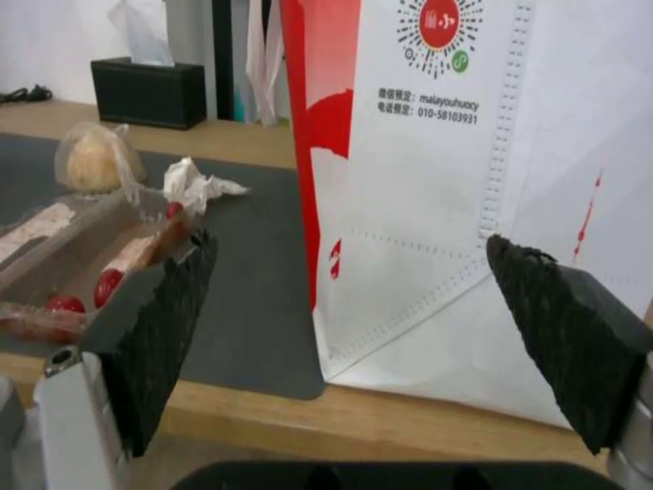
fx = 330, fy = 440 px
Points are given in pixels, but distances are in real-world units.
The Euclidean distance from the spot at <455, 25> to the spot at <458, 435> measures 7.8 inches.
The Euclidean distance from the spot at <352, 248> to the bag at <435, 205> measures 2.2 inches.
The Euclidean distance from the spot at <236, 399> to the spot at <604, 357> measures 8.8 inches.
The Euclidean distance from the spot at <146, 96> to the spot at <417, 308> measures 28.8 inches.
The range from the camera to the bag at <435, 205> is 7.9 inches.
